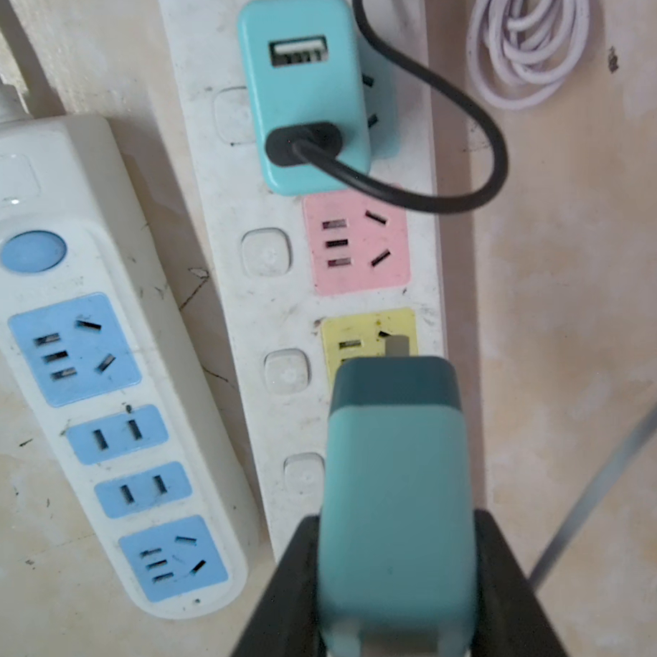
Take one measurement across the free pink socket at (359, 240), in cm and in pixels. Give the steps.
Real size ~ 3.4 cm
Edge pixels: (309, 247), (407, 234)
Size in pixels = sqrt((407 - 309)**2 + (247 - 234)**2) = 99 px
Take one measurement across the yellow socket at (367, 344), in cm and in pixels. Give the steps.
Real size ~ 3.4 cm
Edge pixels: (324, 352), (416, 336)
Size in pixels = sqrt((416 - 324)**2 + (352 - 336)**2) = 93 px
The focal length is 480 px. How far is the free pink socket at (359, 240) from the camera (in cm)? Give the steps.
Depth = focal length * real size / size in pixels = 480 * 3.4 / 99 = 16.5 cm
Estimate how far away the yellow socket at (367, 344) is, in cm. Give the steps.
Depth = focal length * real size / size in pixels = 480 * 3.4 / 93 = 17.5 cm
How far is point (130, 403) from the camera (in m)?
0.173
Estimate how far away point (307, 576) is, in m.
0.076
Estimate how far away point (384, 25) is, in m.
0.148
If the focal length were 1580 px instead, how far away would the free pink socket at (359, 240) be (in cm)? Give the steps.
Depth = focal length * real size / size in pixels = 1580 * 3.4 / 99 = 54.3 cm
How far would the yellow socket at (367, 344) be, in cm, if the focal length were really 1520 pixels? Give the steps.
Depth = focal length * real size / size in pixels = 1520 * 3.4 / 93 = 55.6 cm
